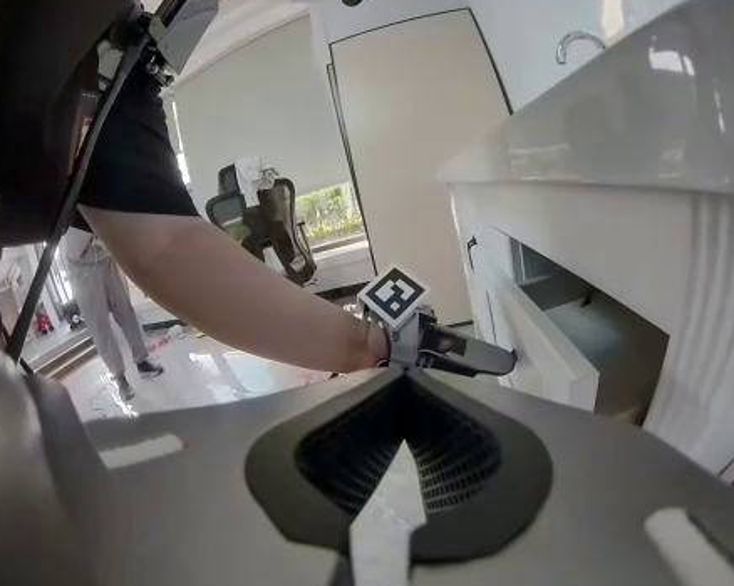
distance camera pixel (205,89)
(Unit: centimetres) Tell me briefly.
Pixel (205,89) lies at roughly 188.4 cm from the camera.

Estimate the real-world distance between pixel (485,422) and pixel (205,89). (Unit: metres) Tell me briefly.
In the real scene, pixel (485,422) and pixel (205,89) are separated by 3.212 m, point to point.

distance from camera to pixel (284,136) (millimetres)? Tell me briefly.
Pixel (284,136) is at a depth of 1945 mm.

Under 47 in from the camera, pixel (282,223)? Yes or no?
no

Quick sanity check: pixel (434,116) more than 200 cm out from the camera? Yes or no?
no

